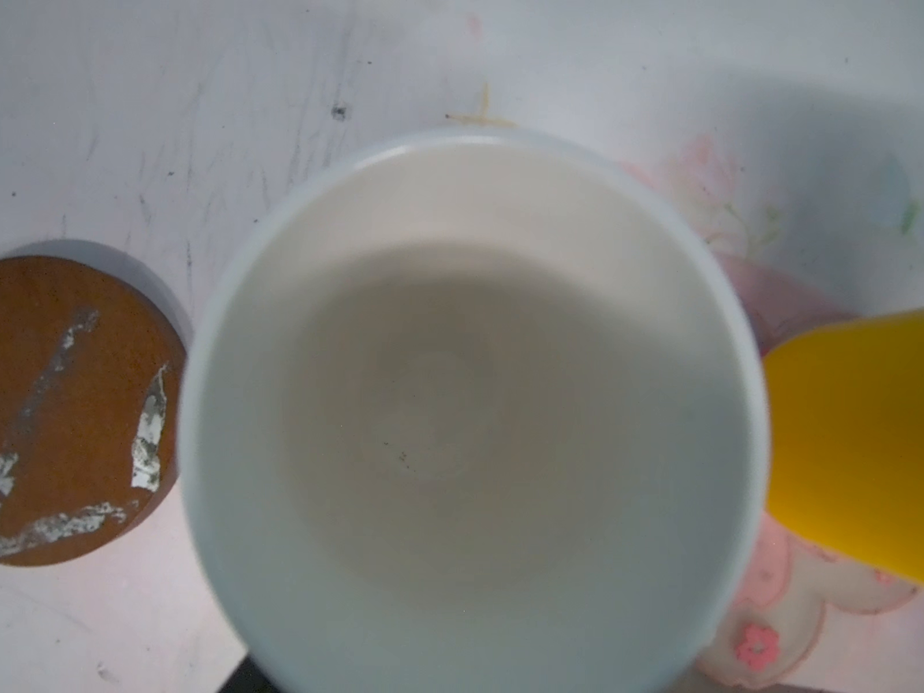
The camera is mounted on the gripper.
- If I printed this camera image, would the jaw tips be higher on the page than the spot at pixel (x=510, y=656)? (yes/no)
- yes
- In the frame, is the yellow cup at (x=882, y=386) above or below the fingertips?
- above
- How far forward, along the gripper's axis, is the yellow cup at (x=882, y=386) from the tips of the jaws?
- around 3.7 cm
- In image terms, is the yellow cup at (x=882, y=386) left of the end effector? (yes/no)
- no
